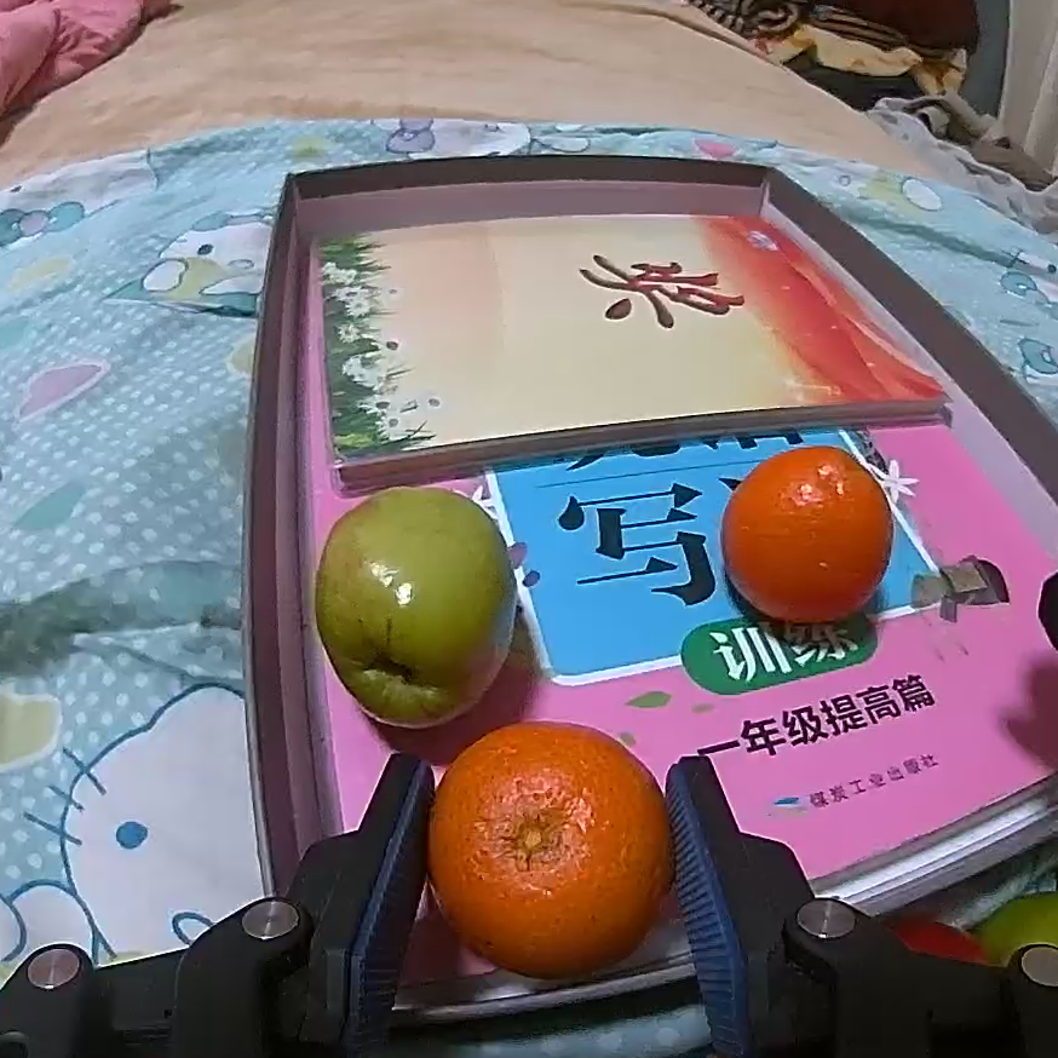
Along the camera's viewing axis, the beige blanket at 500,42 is 58.7 cm out.
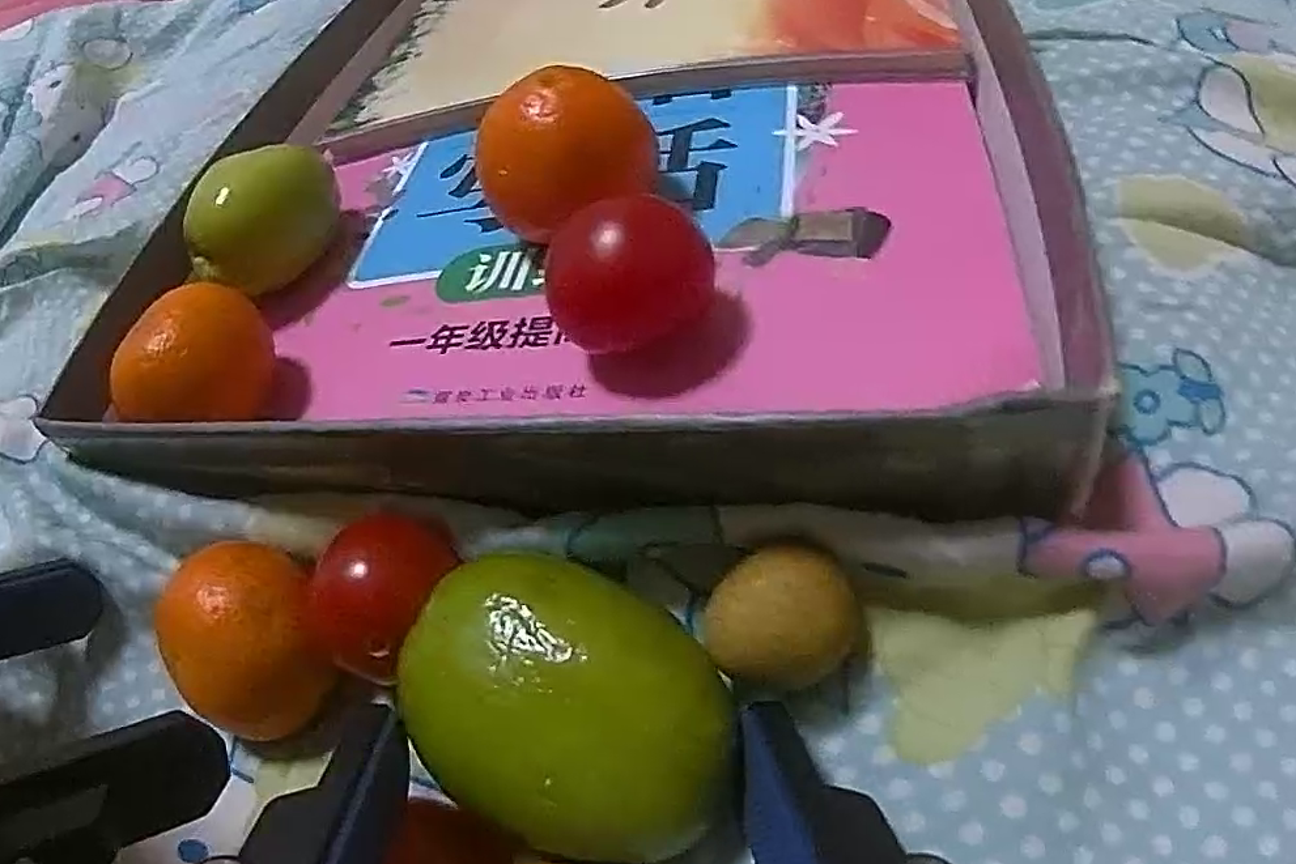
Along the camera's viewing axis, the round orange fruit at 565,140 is 15.3 cm out.
